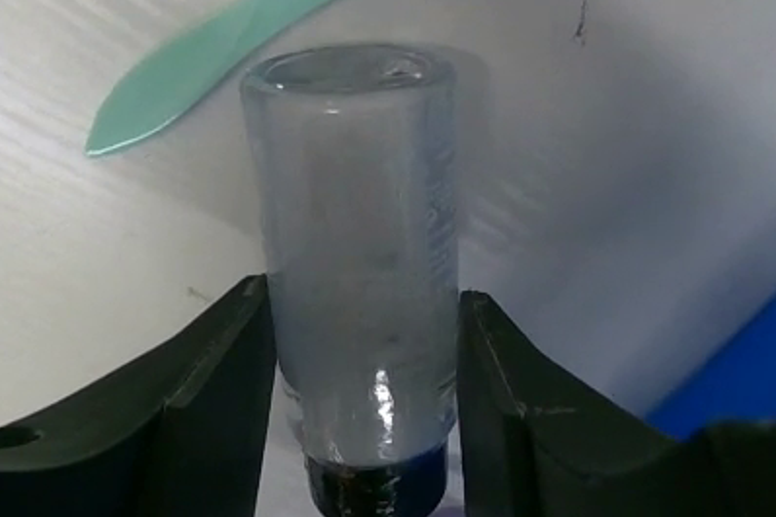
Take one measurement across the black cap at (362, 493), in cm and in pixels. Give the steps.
Real size ≈ 2.6 cm
Opposite edges: (313, 498), (445, 486)
Size in the image = √((445 - 313)² + (498 - 486)²) = 133 px
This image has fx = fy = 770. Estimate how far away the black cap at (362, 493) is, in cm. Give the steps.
Depth = focal length · real size / size in the image = 770 · 2.6 / 133 = 15.1 cm
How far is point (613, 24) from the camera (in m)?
0.145
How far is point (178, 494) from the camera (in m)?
0.080
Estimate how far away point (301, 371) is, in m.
0.141
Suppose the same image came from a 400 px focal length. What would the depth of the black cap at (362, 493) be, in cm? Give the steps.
Depth = focal length · real size / size in the image = 400 · 2.6 / 133 = 7.8 cm
